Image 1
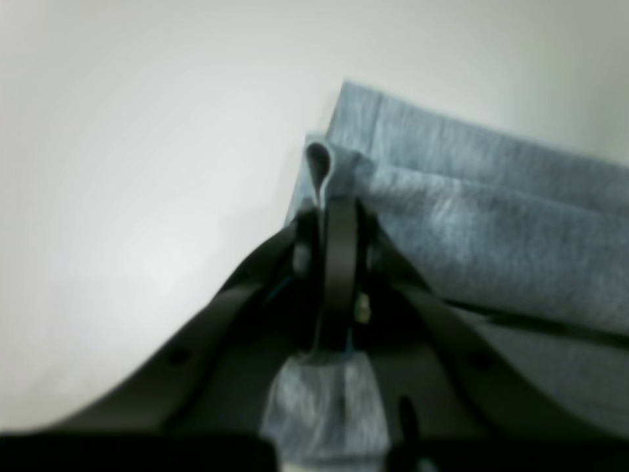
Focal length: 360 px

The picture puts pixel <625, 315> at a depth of 14.4 cm.
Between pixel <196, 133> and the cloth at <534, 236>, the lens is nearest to the cloth at <534, 236>.
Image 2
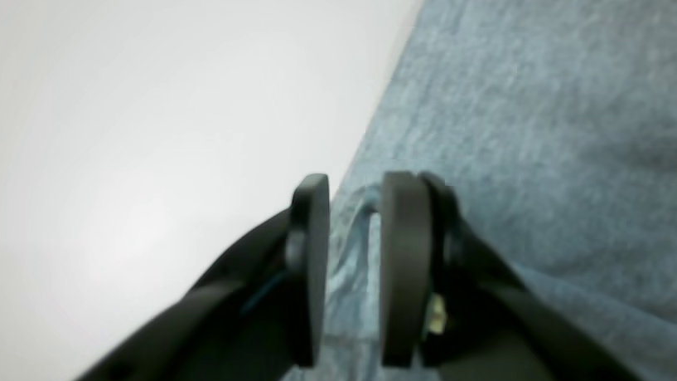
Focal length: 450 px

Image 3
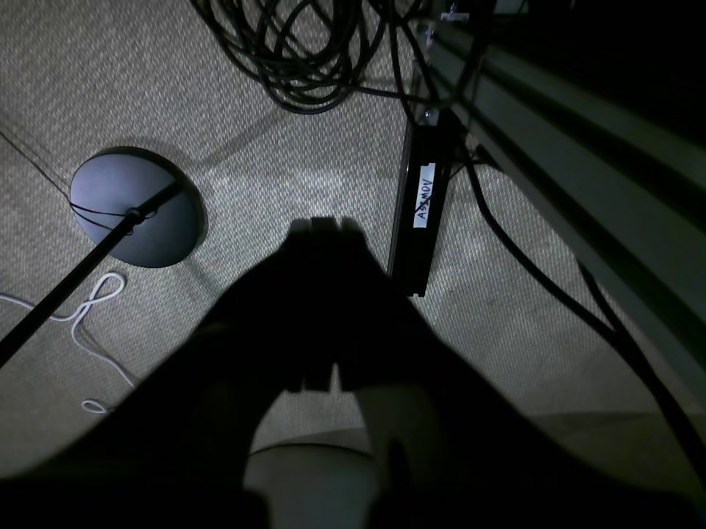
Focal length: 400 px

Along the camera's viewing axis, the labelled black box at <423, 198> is 70.2 cm out.
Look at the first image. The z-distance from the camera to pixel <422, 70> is 17.8 cm.
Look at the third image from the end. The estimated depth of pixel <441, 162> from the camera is 15.8 cm.
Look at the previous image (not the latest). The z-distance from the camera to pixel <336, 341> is 20.9 cm.
